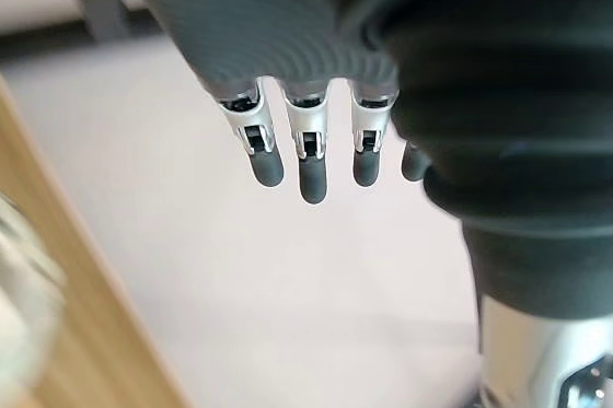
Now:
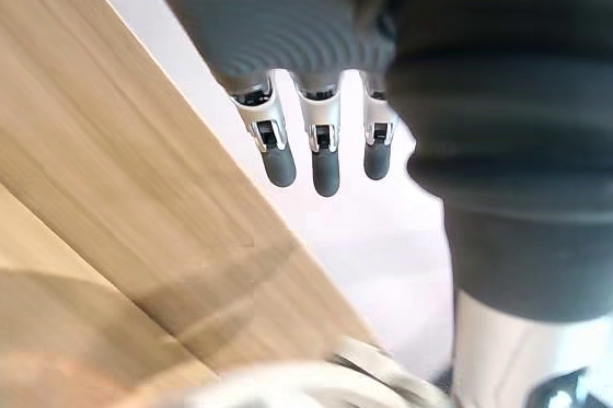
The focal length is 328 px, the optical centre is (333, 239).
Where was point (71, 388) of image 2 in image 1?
out of view
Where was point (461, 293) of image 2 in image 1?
on the gripper
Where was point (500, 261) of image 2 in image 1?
on the gripper
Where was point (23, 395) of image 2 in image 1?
out of view
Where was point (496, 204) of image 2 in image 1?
on the gripper
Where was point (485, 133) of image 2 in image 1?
on the gripper
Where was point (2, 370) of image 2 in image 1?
out of view
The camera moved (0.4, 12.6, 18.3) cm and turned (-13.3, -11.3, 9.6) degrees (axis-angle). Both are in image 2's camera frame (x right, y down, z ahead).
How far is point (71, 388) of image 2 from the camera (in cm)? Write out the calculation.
In image 1: out of view, so can't triangulate
Depth ≈ 9.1 cm
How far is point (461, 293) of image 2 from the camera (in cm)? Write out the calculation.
In image 1: it moves with the camera, so can't triangulate
Depth ≈ 6.8 cm
